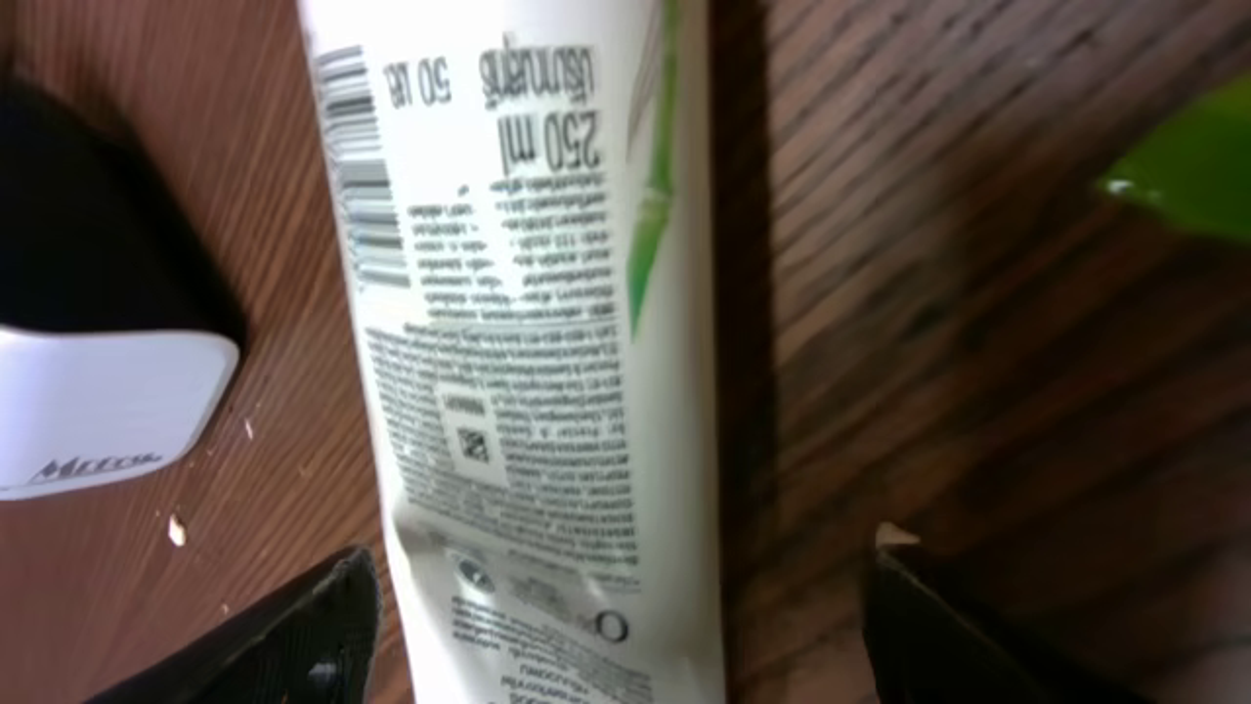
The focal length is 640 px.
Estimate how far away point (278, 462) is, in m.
0.191
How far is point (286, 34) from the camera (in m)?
0.145
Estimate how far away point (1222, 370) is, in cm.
7.0
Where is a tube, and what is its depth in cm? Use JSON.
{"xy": [515, 108], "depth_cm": 6.4}
